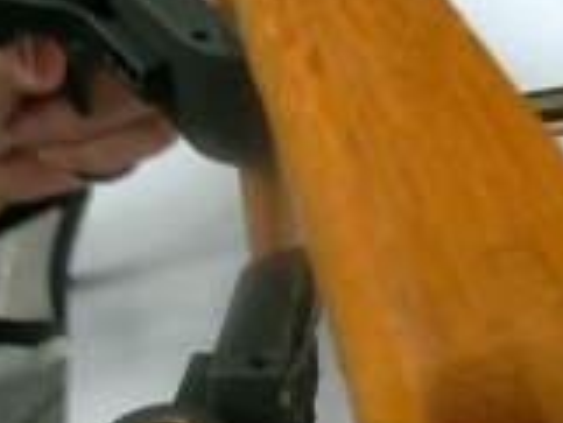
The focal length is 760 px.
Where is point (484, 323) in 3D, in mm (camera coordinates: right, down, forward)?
(14, 8, 50)

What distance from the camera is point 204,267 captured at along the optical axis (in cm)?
34.4

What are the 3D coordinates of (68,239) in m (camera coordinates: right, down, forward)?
(-0.113, 0.016, 0.416)

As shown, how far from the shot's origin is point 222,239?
353 mm

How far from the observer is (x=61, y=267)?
39.9 centimetres

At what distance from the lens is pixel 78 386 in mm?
323

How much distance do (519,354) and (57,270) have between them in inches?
14.66

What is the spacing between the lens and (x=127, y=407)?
30.0 centimetres

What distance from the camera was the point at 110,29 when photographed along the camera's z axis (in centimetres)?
14.4

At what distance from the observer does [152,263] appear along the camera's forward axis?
36.5 centimetres

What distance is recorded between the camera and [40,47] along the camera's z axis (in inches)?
6.98

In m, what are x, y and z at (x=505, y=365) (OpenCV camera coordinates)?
(0.014, 0.010, 0.048)

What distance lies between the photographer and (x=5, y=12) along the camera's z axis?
153 millimetres
